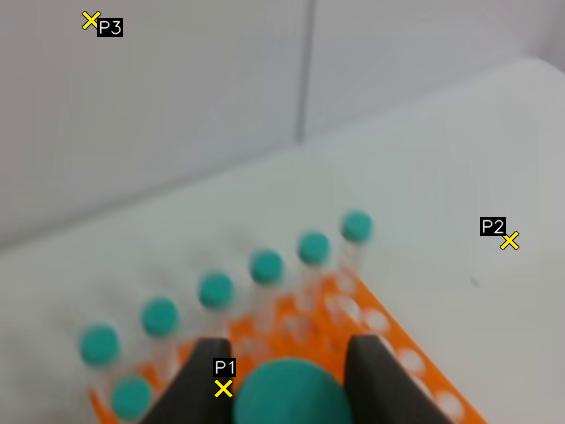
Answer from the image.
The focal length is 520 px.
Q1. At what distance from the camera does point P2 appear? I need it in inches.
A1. 20.4 inches

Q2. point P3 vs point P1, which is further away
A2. Point P3

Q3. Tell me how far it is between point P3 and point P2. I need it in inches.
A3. 16.5 inches

